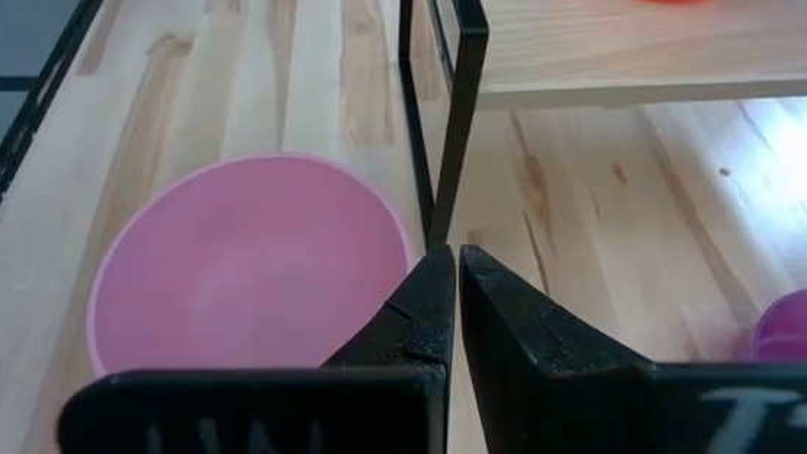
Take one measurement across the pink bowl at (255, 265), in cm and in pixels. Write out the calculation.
True size ~ 15.1 cm
Edges: (99, 269), (409, 256)
Size in the image = sqrt((409 - 99)**2 + (269 - 256)**2) = 310 px
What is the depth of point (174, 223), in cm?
26.3
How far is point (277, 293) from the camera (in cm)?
29.1
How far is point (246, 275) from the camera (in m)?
0.293
